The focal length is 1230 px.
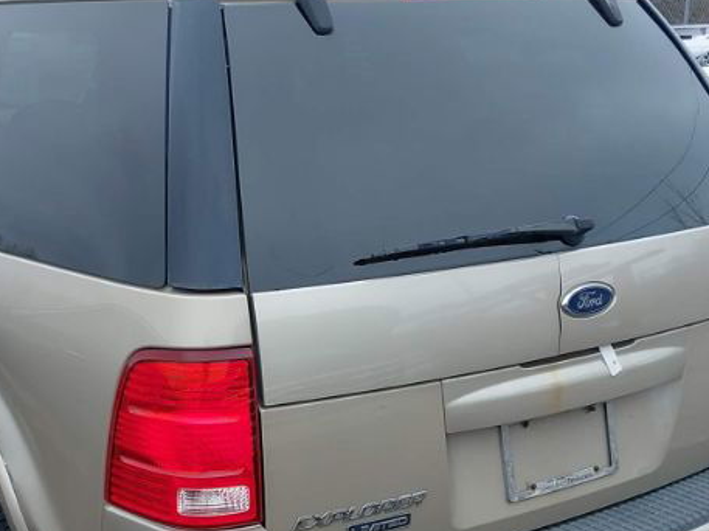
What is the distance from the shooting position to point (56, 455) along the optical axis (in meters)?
2.58

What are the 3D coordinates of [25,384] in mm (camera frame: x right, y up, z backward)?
(-728, -261, -2660)

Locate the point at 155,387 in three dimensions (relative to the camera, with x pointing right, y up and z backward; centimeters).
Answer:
(-39, -24, -239)

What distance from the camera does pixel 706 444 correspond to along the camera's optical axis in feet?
10.8

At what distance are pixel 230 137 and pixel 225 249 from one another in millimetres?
235

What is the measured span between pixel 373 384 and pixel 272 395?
227 millimetres

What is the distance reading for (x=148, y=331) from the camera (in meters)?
2.40

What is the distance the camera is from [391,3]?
285 centimetres

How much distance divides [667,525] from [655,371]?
374 mm

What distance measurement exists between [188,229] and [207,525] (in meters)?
0.59

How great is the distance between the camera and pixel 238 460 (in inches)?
93.8

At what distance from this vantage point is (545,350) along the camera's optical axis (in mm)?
2793

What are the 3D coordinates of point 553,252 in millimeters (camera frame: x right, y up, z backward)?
(433, 25, -2851)

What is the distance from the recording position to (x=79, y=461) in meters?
2.52

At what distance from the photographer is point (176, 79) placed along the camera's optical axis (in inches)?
99.9

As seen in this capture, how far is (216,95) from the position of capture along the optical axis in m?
2.51

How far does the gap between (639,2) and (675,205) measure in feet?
2.08

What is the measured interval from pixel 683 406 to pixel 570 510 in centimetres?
44

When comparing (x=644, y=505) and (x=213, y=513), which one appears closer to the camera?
(x=213, y=513)
